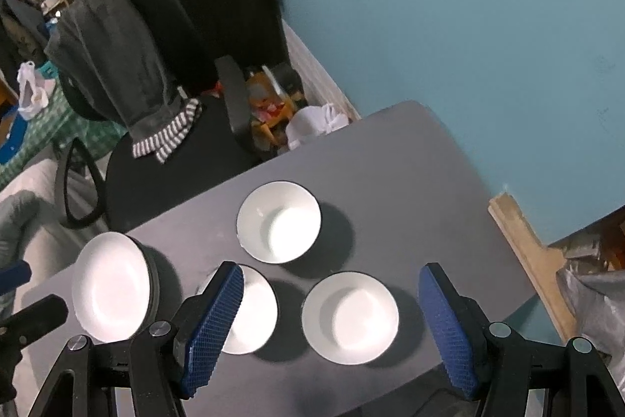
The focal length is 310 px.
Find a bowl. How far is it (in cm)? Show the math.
Pixel: (279, 221)
Opposite edges: (248, 252), (309, 191)
Span in pixels = √((309 − 248)² + (252 − 191)²) = 86 px
Real span ≈ 10.8 cm
Depth = focal length × real span / span in pixels = 310 × 10.8 / 86 = 38.9 cm
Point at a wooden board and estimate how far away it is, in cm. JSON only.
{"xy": [539, 259], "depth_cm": 34.5}
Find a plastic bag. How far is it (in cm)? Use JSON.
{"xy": [312, 122], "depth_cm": 87.7}
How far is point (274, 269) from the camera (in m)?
0.403
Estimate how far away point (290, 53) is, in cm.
117.2
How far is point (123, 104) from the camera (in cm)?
70.8
